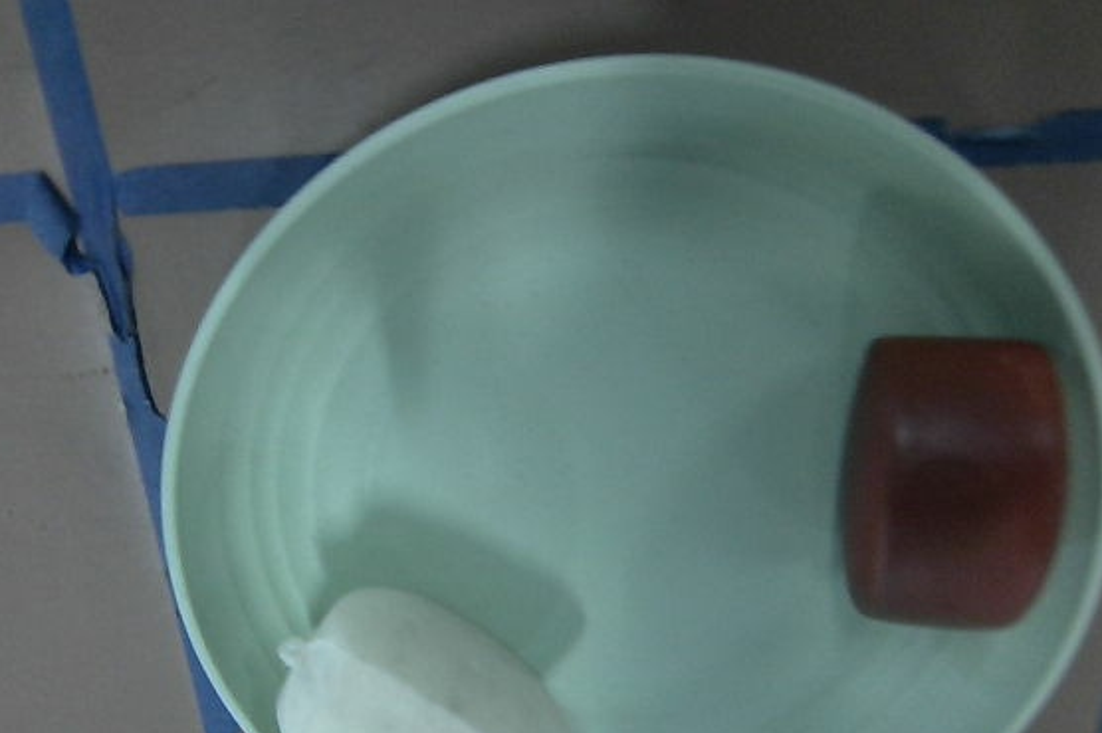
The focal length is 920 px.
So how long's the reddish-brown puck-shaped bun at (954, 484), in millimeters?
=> 57 millimeters
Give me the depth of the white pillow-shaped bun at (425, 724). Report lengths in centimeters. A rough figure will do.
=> 19 centimeters
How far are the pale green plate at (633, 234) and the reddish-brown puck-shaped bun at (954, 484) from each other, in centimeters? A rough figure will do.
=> 8 centimeters
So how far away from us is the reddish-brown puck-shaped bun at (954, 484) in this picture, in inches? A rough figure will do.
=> 7 inches
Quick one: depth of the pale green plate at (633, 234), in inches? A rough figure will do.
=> 7 inches
